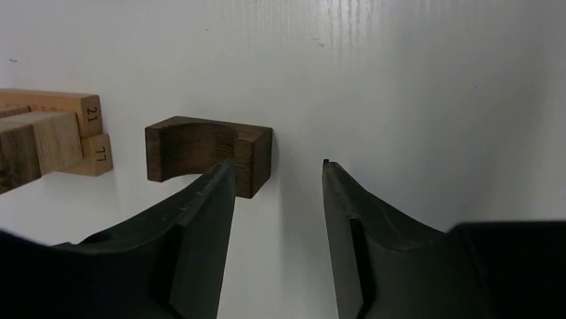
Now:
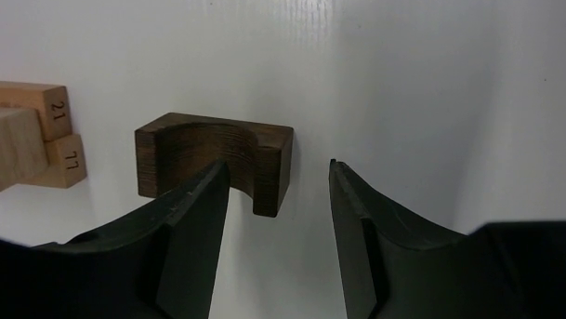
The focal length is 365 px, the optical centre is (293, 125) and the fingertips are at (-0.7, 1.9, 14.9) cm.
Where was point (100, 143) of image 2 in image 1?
[123, 141]
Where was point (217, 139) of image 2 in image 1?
[211, 136]
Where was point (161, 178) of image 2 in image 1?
[164, 165]
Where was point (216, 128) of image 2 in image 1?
[209, 128]
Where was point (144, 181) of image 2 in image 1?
[151, 168]
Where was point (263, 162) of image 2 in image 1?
[240, 153]
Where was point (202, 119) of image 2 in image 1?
[199, 120]
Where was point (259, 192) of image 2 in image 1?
[238, 178]
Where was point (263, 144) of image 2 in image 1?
[240, 138]
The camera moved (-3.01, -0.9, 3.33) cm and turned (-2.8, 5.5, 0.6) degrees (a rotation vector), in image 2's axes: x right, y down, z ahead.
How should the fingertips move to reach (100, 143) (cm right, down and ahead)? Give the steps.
In image 1: (123, 141)
Lens distortion: small
Without the rotation = (123, 141) rotated by (2.8, -5.5, -0.6) degrees = (79, 126)
Shift in x = 79 - 100 = -21 px
Pixels from centre = 79 - 293 = -214 px
Depth = (focal length · move right - pixels from centre · move ahead) / shift = (365 · (-3.01) - (-214) · 3.33) / (-21) = (-1098.65 - (-712.62)) / (-21) = -386.03 / (-21) = 18.4 cm
Right of the camera = (x - centre x) · depth / focal length = (100 - 293) · 18.4 / 365 = -9.7 cm
Down from the camera = (y - centre y) · depth / focal length = (143 - 125) · 18.4 / 365 = 0.9 cm
Offset = (right, down, depth) - fingertips = (-9.7, 0.9, 18.4) - (-0.7, 1.9, 14.9) = (-9.0, -1.0, 3.5) cm
Between the fingers? no
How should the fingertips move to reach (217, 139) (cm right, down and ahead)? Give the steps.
In image 1: (211, 136)
Lens distortion: small
Without the rotation = (211, 136) rotated by (2.8, -5.5, -0.6) degrees = (173, 119)
Shift in x = 173 - 217 = -44 px
Pixels from centre = 173 - 293 = -120 px
Depth = (focal length · move right - pixels from centre · move ahead) / shift = (365 · (-3.01) - (-120) · 3.33) / (-44) = (-1098.65 - (-399.6)) / (-44) = -699.05 / (-44) = 15.9 cm
Right of the camera = (x - centre x) · depth / focal length = (217 - 293) · 15.9 / 365 = -3.3 cm
Down from the camera = (y - centre y) · depth / focal length = (139 - 125) · 15.9 / 365 = 0.6 cm
Offset = (right, down, depth) - fingertips = (-3.3, 0.6, 15.9) - (-0.7, 1.9, 14.9) = (-2.6, -1.3, 1.0) cm
Between the fingers? no
